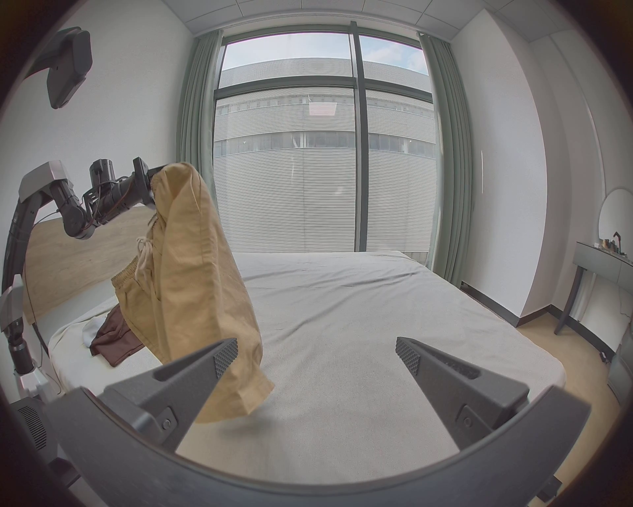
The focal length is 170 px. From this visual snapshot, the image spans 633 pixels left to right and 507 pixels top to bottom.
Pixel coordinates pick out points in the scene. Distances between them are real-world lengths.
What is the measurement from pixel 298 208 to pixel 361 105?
1102 millimetres

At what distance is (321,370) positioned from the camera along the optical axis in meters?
0.376

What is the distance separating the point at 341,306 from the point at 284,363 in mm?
333

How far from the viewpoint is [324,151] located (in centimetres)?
141.3

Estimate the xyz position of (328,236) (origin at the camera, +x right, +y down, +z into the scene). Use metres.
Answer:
(0.113, -0.160, 1.604)

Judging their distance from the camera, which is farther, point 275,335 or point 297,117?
point 297,117

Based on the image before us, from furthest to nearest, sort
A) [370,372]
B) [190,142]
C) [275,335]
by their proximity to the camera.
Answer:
[190,142], [275,335], [370,372]

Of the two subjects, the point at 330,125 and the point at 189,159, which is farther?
the point at 330,125

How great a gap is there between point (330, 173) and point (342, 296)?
1.167 metres

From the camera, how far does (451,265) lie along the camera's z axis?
1.400 m

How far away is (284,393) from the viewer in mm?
312

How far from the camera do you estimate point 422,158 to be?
51.50 inches

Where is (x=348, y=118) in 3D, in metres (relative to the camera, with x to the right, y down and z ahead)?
(0.304, -1.263, 1.330)

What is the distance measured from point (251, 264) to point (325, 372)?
95.4 centimetres

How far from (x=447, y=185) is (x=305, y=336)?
1.666 metres

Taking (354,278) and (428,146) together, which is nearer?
(354,278)

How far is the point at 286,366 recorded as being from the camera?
0.389 m

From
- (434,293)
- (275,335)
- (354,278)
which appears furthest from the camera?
(354,278)

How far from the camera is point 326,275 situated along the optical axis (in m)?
0.979

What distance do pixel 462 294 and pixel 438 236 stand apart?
34.09 inches

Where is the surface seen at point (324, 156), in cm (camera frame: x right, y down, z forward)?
(7.6, -87.8, 142.7)

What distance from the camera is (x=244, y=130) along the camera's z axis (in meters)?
1.333

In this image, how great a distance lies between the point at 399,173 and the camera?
135.5cm
